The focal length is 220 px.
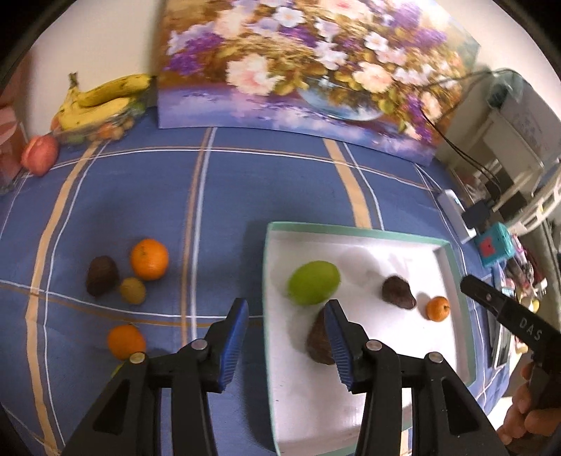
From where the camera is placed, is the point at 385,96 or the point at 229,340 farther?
the point at 385,96

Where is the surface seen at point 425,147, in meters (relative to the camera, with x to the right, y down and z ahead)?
(0.327, -0.229, 0.377)

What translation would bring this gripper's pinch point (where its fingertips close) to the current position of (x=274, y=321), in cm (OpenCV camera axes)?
(-0.9, 3.4, 6.0)

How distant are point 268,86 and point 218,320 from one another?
0.328 metres

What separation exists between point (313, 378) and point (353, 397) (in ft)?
0.167

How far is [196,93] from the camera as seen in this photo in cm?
25.1

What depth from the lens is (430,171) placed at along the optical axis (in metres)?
0.425

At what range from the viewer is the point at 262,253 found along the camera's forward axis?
22.2cm

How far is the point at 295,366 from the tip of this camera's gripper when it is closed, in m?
0.088

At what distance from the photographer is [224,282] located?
19.9 cm

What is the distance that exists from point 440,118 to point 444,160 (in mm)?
244

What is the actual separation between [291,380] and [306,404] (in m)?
0.030

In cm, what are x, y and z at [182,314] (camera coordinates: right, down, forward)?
(-9.3, 6.2, 17.5)

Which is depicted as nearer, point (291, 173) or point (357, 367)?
point (357, 367)

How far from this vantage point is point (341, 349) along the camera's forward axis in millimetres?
80

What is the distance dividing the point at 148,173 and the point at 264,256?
0.651 ft

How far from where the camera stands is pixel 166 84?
0.734ft

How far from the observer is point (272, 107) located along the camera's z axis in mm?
297

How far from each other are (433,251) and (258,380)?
0.313m

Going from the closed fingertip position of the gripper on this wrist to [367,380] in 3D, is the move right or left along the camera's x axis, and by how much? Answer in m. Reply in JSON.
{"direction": "right", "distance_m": 0.030}

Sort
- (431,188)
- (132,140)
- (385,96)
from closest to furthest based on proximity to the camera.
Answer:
1. (132,140)
2. (385,96)
3. (431,188)

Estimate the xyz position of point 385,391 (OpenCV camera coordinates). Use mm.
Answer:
(31, 45, 50)

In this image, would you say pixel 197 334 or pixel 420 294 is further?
pixel 420 294

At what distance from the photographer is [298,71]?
0.250 metres

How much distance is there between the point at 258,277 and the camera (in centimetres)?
20.9

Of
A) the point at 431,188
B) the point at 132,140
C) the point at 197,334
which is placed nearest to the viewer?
the point at 197,334

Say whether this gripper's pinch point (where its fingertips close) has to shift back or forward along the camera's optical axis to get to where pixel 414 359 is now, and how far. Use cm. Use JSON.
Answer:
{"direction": "back", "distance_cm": 6.4}
